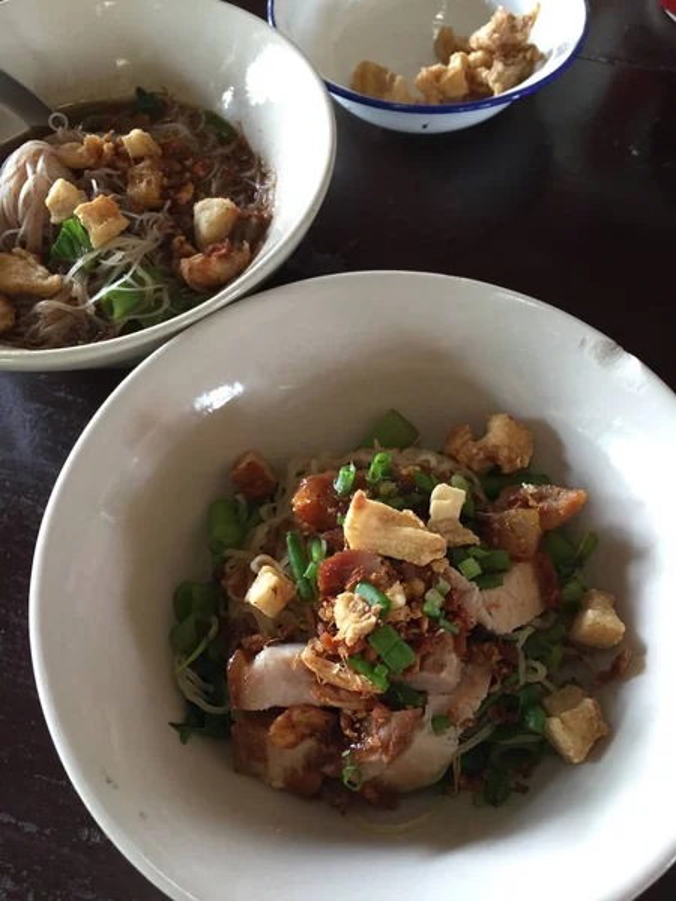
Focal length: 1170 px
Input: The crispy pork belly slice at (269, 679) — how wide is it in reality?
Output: roughly 0.02 m
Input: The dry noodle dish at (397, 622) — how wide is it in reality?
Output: roughly 0.11 m
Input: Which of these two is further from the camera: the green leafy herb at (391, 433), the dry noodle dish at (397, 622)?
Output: the green leafy herb
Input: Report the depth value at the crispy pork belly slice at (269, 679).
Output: roughly 0.29 m
